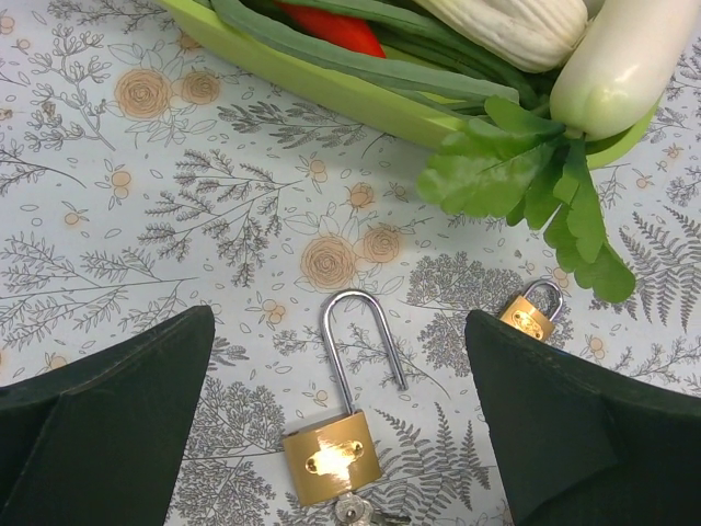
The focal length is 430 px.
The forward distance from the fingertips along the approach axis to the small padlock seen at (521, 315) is nine centimetres.
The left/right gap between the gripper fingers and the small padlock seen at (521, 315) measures thirteen centimetres to the right.
